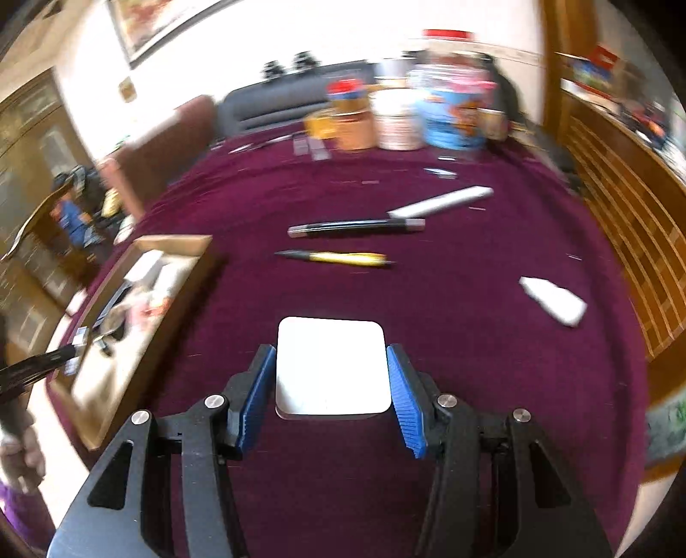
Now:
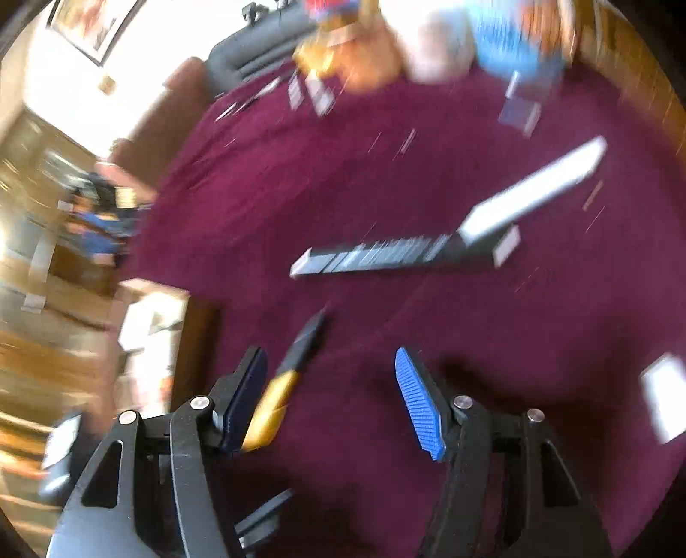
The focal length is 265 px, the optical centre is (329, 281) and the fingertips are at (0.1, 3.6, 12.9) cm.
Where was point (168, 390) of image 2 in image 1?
[163, 309]
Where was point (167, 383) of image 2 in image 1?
[165, 302]
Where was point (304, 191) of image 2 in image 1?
[296, 201]
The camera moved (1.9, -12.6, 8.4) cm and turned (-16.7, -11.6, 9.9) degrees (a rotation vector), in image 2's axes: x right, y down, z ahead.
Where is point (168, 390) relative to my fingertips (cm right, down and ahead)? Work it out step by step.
Same point in image 1: (163, 309)
Lens distortion: too large to triangulate
Depth ≈ 19.3 cm
Right of the camera ≈ -14.6 cm
Down from the camera ≈ 9.9 cm
From the fingertips = (right, down, depth) − fingertips = (-14.6, 9.9, 19.3) − (0.1, 3.6, 12.9) = (-14.7, 6.3, 6.4) cm
Is that point where the fingertips would close? no
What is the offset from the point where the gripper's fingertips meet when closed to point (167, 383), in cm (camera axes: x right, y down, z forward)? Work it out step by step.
Same point in image 1: (165, 302)
Lens distortion: too large to triangulate
Depth ≈ 19.5 cm
Right of the camera ≈ -14.6 cm
Down from the camera ≈ 9.3 cm
From the fingertips = (right, down, depth) − fingertips = (-14.6, 9.3, 19.5) − (0.1, 3.6, 12.9) = (-14.7, 5.7, 6.6) cm
Is that point where the fingertips would close? no
